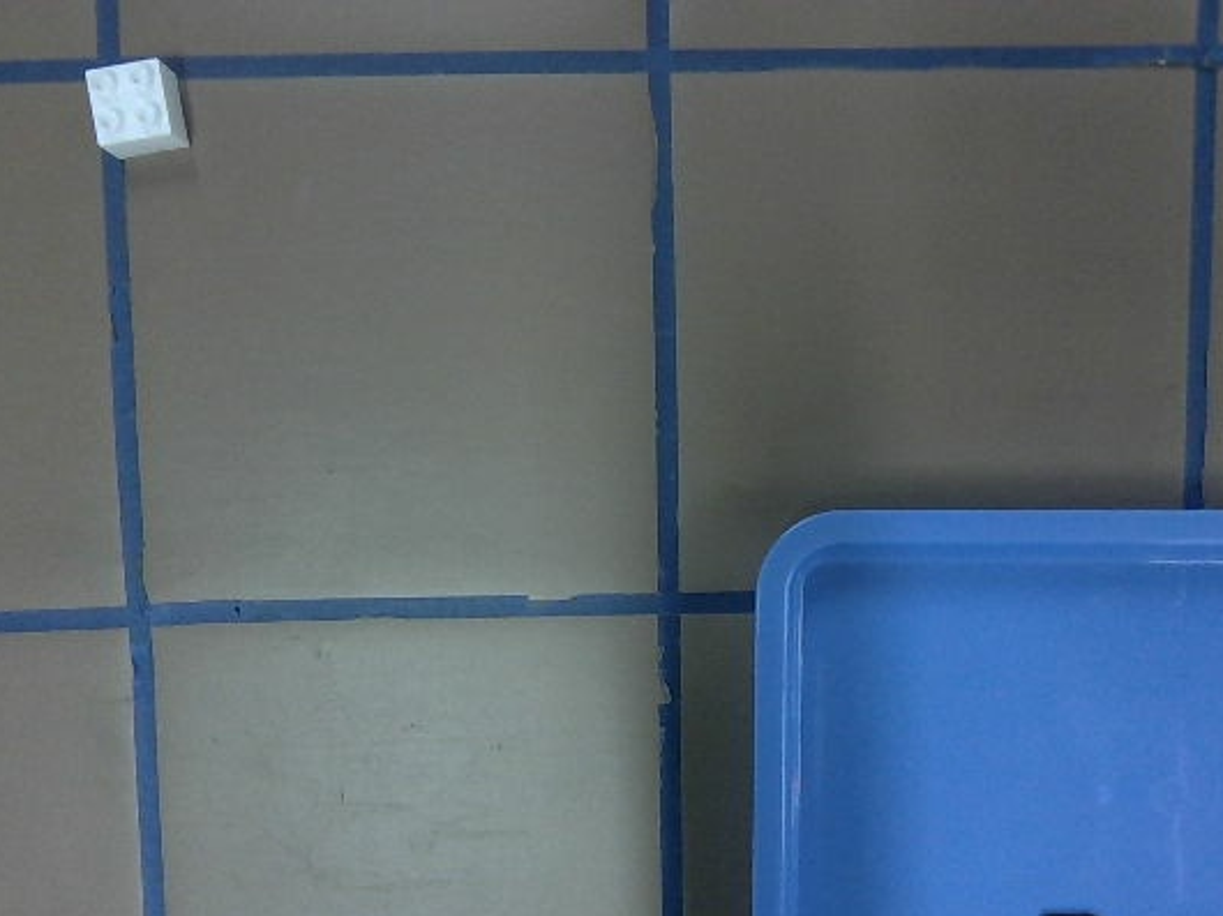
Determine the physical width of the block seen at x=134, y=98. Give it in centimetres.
Around 4 centimetres
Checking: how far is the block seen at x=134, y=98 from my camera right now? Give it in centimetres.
Around 44 centimetres
